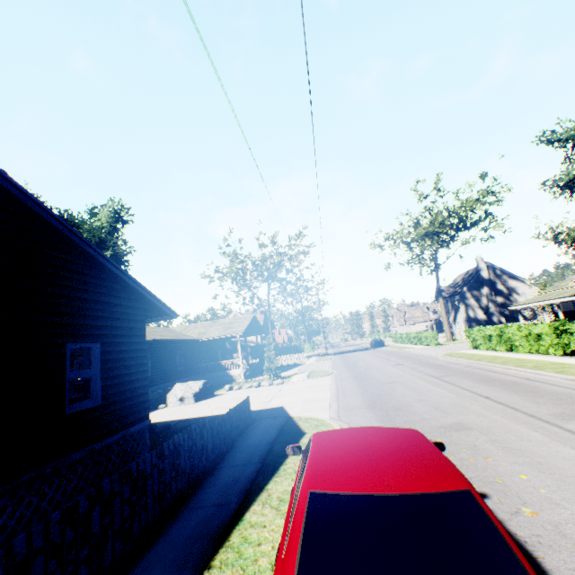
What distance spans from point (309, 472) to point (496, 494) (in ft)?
13.3

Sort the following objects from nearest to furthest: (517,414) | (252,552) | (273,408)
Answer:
(252,552), (517,414), (273,408)

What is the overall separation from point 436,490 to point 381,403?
32.3ft

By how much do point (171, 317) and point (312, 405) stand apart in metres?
7.01

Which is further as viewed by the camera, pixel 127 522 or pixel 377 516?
pixel 127 522

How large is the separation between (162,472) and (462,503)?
201 inches

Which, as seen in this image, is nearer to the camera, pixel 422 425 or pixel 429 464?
pixel 429 464

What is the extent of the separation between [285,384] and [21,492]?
16.1m

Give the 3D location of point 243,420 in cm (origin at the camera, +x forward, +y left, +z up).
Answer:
(1022, 155, -474)

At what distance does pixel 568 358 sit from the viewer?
14.8m

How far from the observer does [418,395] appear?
38.4ft

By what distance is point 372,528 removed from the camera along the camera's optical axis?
6.57 ft

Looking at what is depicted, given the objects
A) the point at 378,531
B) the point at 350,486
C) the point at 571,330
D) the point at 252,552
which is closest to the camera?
the point at 378,531

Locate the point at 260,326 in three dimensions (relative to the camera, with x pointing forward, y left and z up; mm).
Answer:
(36438, 3473, -4953)

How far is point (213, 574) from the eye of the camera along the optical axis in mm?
3654

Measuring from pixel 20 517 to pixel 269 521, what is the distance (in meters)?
5.85

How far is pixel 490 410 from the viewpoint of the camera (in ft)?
28.5

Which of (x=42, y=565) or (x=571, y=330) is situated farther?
(x=571, y=330)

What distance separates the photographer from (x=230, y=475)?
6523 mm

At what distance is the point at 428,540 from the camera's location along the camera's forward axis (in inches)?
74.6

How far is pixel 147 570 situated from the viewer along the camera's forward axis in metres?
3.91

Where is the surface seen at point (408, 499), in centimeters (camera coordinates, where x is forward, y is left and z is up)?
(217, -91, -160)

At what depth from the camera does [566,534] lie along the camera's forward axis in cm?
362
